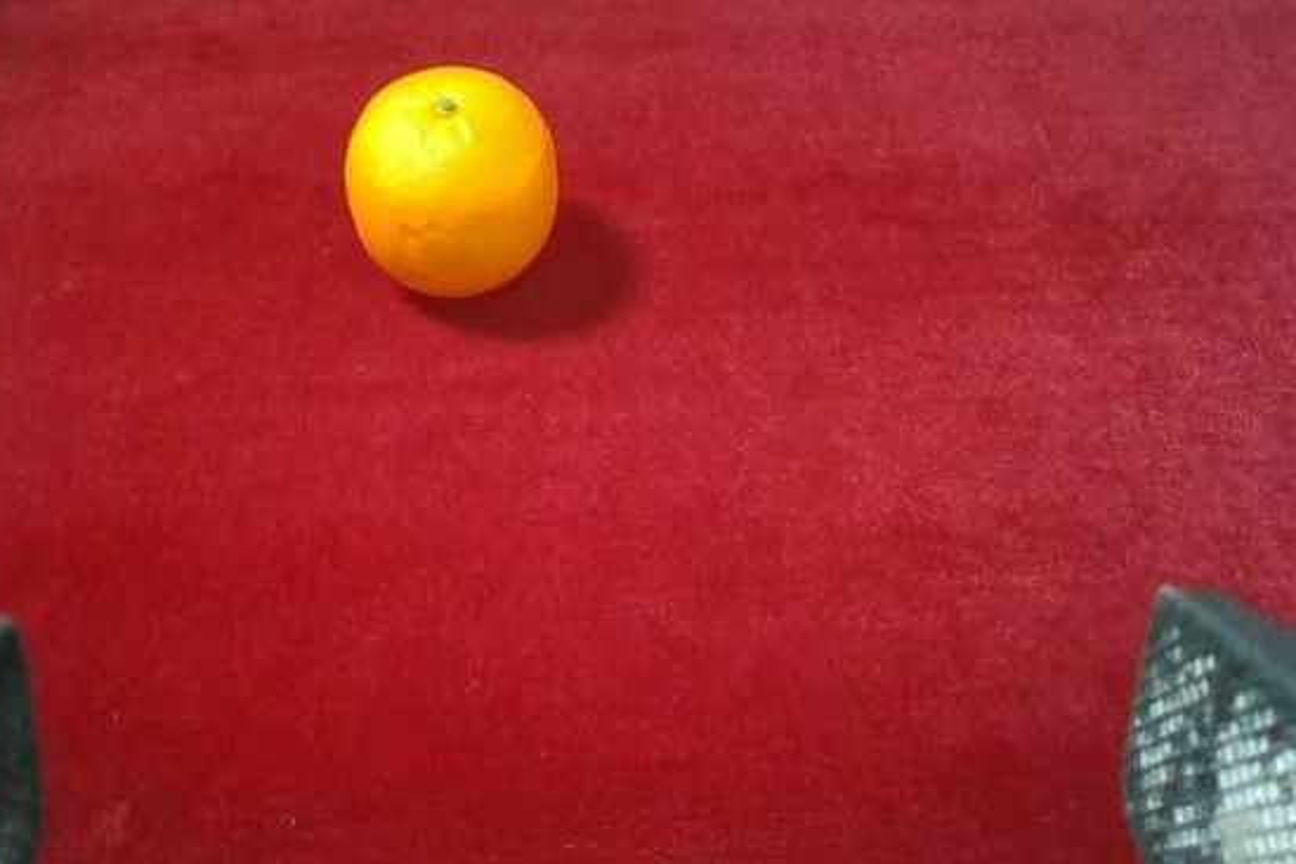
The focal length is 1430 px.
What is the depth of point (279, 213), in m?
0.543
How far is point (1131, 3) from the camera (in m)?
0.639
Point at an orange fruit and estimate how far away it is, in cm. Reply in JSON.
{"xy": [449, 154], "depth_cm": 46.6}
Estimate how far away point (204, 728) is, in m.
0.406
